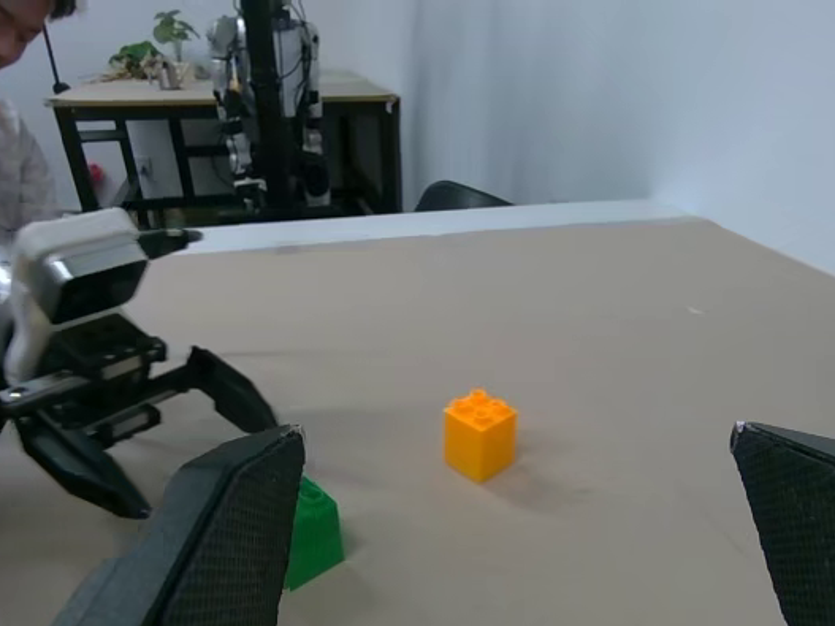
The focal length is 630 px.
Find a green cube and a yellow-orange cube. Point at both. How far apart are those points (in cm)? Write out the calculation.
Green cube: pixel (317, 547), depth ≈ 27.4 cm
Yellow-orange cube: pixel (479, 420), depth ≈ 33.0 cm
Offset across the image ≈ 9.0 cm
Depth offset = 33.0 - 27.4 = 5.6 cm
Distance = √(offset across the image² + depth offset²) = √(9.0² + 5.6²) = 10.6 cm
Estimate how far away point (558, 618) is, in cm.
26.1
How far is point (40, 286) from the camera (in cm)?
25.4
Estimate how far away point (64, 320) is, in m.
0.269
